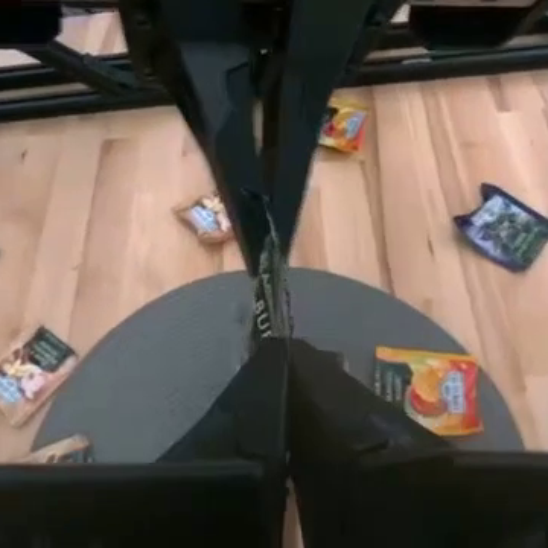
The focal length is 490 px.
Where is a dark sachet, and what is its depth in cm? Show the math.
Position in the image: (506, 229)
Opposite edges: (475, 212), (541, 250)
Span in pixels = √((541 - 475)² + (250 - 212)²) = 76 px
Actual span ≈ 6.4 cm
Depth = focal length · actual span / span in pixels = 490 · 6.4 / 76 = 41.3 cm
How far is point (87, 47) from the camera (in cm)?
61.8
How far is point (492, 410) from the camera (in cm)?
36.1
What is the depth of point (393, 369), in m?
0.382
